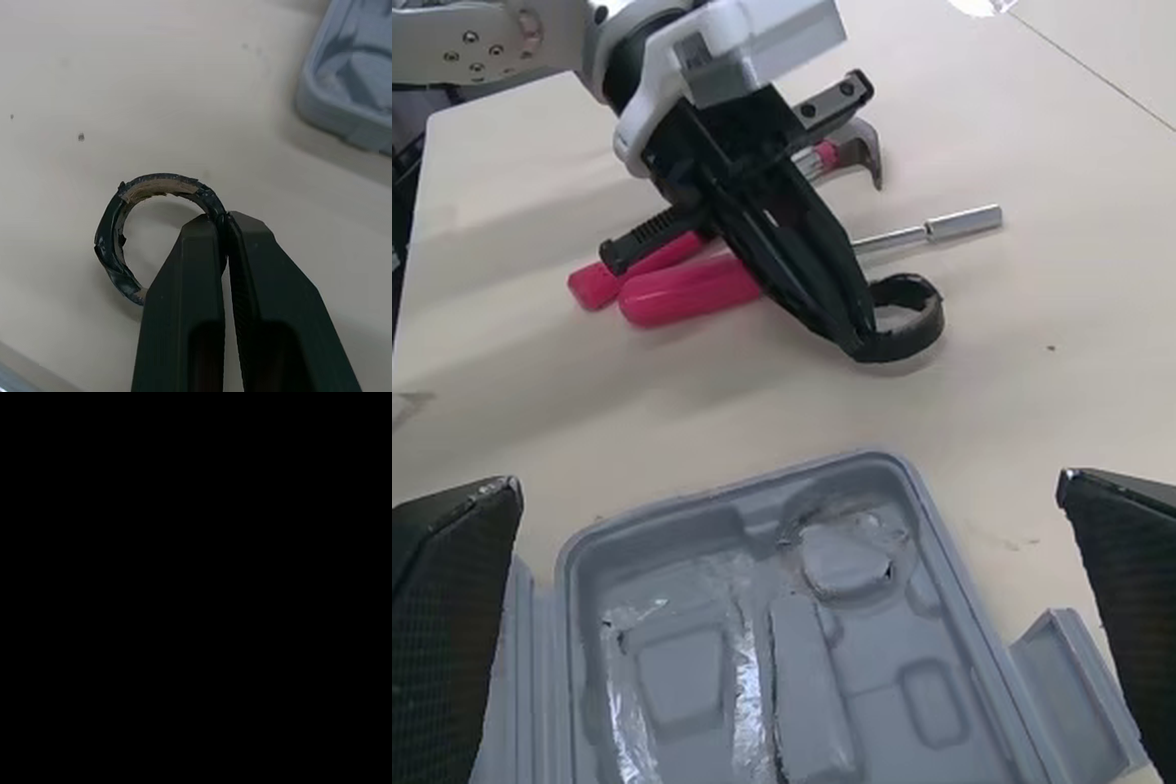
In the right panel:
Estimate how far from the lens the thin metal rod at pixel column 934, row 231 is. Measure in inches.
14.2
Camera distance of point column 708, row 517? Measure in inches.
10.2
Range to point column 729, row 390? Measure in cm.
32.0
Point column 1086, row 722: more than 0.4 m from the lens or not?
No
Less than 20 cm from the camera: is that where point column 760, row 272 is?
No
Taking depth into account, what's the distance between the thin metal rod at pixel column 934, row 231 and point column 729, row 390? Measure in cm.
11.9
